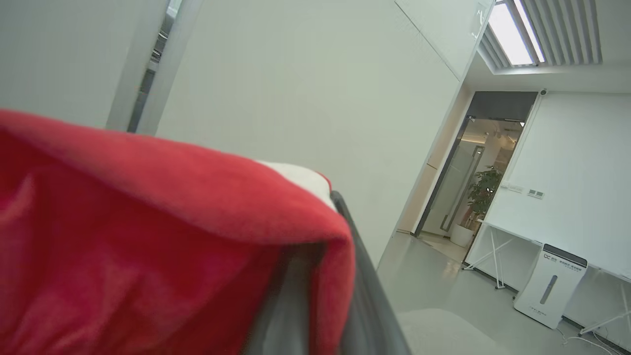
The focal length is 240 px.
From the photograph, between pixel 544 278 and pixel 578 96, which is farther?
pixel 578 96

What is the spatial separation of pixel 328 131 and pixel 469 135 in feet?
13.187

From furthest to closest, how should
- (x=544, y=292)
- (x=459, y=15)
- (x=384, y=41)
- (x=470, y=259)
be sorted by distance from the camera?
(x=470, y=259) > (x=544, y=292) > (x=459, y=15) > (x=384, y=41)

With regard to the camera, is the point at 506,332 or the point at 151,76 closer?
the point at 151,76

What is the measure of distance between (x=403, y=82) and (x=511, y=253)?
304.1cm

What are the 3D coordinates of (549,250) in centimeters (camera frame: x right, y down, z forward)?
(226.7, 71.2, 223.4)

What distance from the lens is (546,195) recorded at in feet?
8.617

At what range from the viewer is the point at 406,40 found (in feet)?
2.579

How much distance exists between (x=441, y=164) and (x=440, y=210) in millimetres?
792

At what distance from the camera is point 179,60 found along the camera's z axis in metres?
0.500

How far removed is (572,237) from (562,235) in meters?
0.084

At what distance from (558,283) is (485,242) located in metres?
0.904

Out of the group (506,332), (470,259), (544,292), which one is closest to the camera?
(506,332)

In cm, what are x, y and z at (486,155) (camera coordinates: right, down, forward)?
(283.2, -35.8, 391.9)

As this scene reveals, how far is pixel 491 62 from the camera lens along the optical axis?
3.133m

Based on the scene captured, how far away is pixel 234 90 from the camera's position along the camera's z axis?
572mm

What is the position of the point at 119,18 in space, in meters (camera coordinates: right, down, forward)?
(-0.364, -0.295, 0.431)

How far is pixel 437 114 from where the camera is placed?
99.5 cm

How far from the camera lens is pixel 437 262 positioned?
2867 mm

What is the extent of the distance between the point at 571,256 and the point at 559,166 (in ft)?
3.496

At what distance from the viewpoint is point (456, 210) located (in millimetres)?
4202

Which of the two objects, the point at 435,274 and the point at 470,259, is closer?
the point at 435,274

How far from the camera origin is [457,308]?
190.1 centimetres
